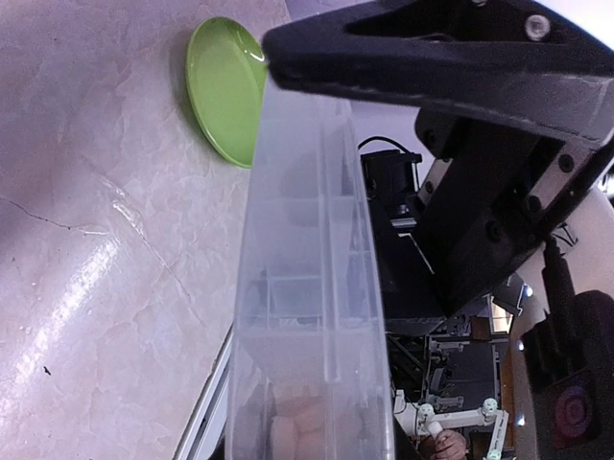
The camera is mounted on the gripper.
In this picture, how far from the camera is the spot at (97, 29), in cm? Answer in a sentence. Along the camera's viewing axis, the spot at (97, 29) is 16.2 centimetres out.
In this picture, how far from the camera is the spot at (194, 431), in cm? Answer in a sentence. Along the camera's viewing axis, the spot at (194, 431) is 22.0 centimetres out.
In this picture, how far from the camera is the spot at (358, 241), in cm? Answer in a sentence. Along the camera's viewing axis, the spot at (358, 241) is 9.0 centimetres out.
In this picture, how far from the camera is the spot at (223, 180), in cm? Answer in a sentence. Along the camera's viewing axis, the spot at (223, 180) is 29.1 centimetres out.
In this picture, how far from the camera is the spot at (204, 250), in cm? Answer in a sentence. Along the camera's viewing axis, the spot at (204, 250) is 26.2 centimetres out.
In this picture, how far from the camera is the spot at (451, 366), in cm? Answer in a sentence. Along the camera's viewing axis, the spot at (451, 366) is 318.5 centimetres out.
